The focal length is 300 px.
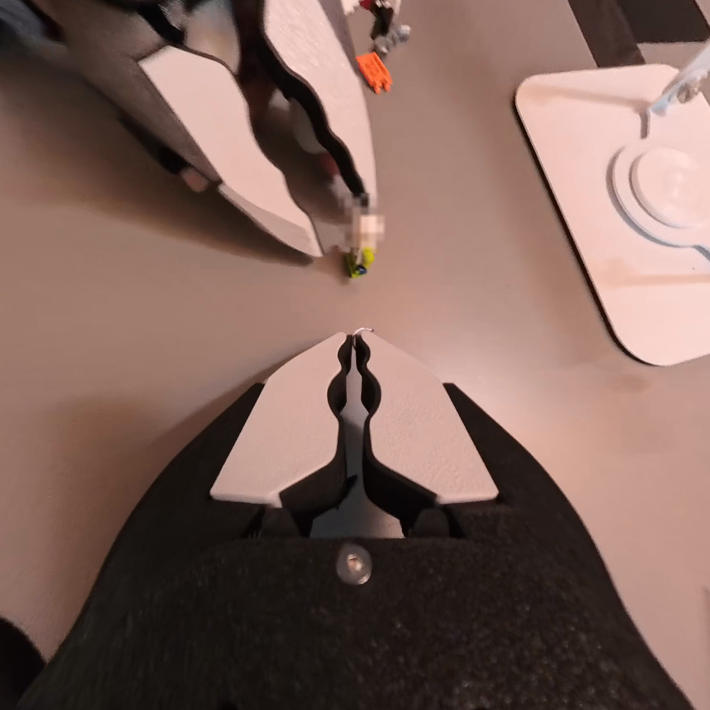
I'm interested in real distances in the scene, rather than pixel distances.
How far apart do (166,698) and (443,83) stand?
312mm

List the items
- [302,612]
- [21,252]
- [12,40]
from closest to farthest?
[302,612]
[21,252]
[12,40]

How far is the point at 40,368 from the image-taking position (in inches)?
5.76

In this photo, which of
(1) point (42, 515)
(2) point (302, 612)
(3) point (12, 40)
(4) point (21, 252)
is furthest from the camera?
(3) point (12, 40)

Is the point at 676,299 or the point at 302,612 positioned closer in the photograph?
the point at 302,612

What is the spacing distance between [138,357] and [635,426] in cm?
28.3

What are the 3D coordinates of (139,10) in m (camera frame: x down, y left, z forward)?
(-0.117, 0.073, 0.101)

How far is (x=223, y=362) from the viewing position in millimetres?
158

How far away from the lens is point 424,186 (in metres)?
0.196

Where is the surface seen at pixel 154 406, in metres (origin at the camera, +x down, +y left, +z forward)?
(0.026, 0.101, 0.149)

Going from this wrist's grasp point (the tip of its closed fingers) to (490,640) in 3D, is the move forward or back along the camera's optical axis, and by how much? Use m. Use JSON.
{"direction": "back", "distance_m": 0.103}

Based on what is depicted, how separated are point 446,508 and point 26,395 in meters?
0.195

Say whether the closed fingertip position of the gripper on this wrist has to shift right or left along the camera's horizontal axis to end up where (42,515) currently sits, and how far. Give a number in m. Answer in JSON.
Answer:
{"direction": "left", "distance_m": 0.141}

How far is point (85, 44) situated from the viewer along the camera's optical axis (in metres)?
0.095

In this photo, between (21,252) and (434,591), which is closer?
(434,591)

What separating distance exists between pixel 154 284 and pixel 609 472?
275 millimetres

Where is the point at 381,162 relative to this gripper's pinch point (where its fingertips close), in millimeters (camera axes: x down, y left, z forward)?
(-119, -17, 52)

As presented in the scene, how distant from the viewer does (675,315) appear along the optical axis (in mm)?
194

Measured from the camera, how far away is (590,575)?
52 millimetres

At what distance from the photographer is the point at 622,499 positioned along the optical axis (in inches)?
6.59

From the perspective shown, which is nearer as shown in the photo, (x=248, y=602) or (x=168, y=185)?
(x=248, y=602)

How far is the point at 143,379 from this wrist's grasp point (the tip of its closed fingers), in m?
0.110

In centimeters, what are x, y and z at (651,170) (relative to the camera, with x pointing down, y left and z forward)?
(-12.8, -20.6, 20.6)

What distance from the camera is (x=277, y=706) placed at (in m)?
0.036

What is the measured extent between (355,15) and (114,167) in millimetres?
205

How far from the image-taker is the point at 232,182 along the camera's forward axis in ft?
0.413

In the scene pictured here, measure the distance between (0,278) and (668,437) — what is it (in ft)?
1.250
